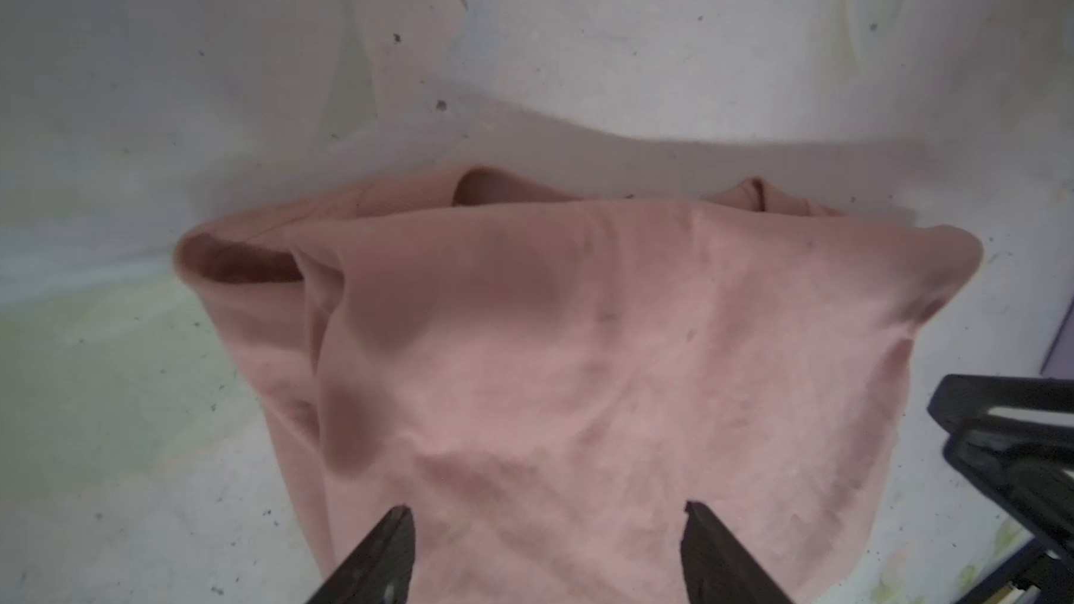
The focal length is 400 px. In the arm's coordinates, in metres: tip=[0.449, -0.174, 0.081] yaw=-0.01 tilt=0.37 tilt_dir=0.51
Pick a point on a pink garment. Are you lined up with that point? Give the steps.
Pink garment: at (543, 367)
Going straight down, the gripper lands at: (514, 451)
Offset right in the image ≈ 0.008 m
Offset up in the image ≈ 0.028 m
Image right, in the arm's axes = (cos(yaw), sin(yaw)) = (cos(-0.01), sin(-0.01)) = (1.000, -0.010)
Image up, in the arm's axes = (-sin(yaw), cos(yaw)) = (0.010, 1.000)
Move = offset right · image right + offset up · image up = 0.008 · (1.000, -0.010) + 0.028 · (0.010, 1.000) = (0.008, 0.028) m
Goal = tip + move = (0.449, -0.174) + (0.008, 0.028) = (0.457, -0.146) m
Length of the move = √(0.008² + 0.028²) = 0.029 m
Lined up (within 0.02 m)? 0.029 ≥ 0.02, so no
